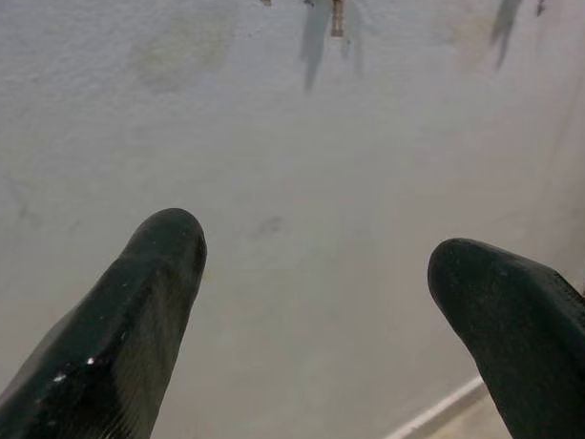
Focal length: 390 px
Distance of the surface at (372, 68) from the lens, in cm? ~28.9cm
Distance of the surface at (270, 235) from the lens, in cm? ~31.9cm
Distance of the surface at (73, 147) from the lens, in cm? ~21.5cm
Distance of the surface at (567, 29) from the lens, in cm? ~38.4cm
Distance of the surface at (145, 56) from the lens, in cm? ~21.1cm
